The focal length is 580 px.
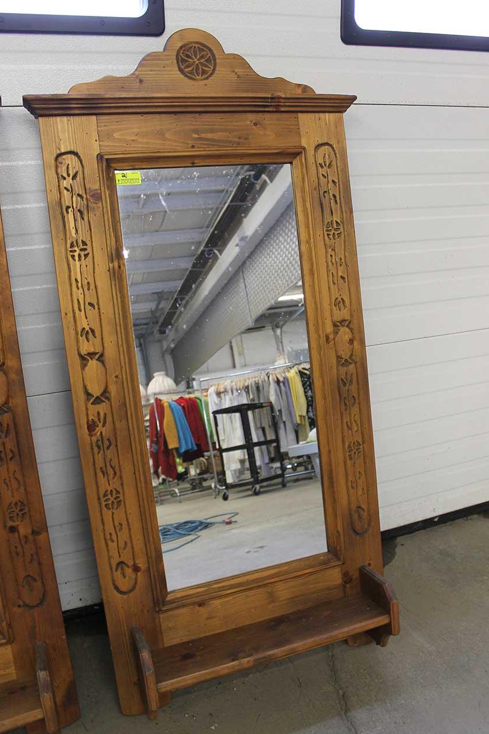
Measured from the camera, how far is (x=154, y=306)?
2.04 meters

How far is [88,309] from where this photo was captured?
6.23 feet

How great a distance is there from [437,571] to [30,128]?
97.1 inches

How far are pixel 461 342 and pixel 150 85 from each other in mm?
1862

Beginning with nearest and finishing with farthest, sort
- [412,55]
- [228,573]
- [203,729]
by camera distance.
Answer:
[203,729] < [228,573] < [412,55]

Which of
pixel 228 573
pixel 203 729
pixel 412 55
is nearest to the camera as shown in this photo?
pixel 203 729

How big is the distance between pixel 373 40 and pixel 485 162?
0.81 meters

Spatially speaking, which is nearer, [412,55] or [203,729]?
[203,729]

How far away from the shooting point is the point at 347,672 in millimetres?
2004

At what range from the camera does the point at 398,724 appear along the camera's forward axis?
5.73 ft

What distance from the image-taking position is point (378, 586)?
2.08 metres

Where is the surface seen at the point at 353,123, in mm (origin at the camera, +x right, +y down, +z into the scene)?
(487, -1090, 2593)

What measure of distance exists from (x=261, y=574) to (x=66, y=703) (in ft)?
2.51

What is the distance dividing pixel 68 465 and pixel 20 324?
1.90 ft

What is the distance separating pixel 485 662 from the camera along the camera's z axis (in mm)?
1969

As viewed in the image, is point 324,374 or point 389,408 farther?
point 389,408

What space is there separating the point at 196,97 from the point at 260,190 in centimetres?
39

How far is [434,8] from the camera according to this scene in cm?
262

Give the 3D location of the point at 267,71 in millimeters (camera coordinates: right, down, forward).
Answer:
(93, -1226, 2406)

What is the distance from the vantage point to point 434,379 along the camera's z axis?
2.84 metres

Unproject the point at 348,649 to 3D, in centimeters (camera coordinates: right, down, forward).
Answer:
(38, 104, 213)

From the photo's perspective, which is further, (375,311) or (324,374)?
(375,311)

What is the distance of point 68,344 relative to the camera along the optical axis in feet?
6.21
